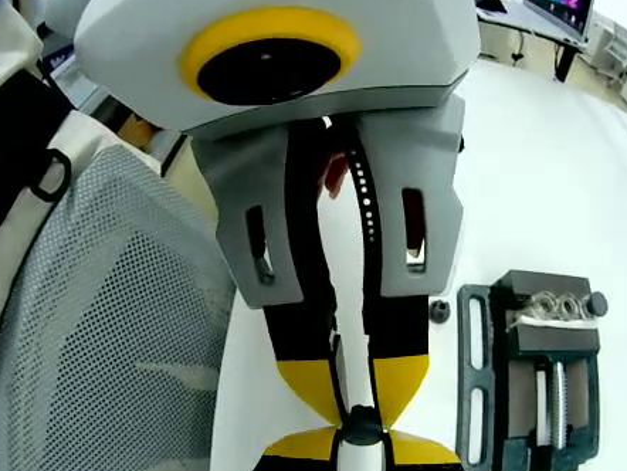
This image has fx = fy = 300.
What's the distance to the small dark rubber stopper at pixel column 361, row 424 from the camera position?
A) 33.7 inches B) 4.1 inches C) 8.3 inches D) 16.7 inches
B)
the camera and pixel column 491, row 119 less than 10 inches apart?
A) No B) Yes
A)
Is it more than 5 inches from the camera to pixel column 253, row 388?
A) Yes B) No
A)
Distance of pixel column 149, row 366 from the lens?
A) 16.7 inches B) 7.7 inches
B)
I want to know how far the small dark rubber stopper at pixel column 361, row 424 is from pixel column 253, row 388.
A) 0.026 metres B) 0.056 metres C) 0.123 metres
C)
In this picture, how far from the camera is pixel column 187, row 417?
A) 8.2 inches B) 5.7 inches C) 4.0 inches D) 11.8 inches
A)
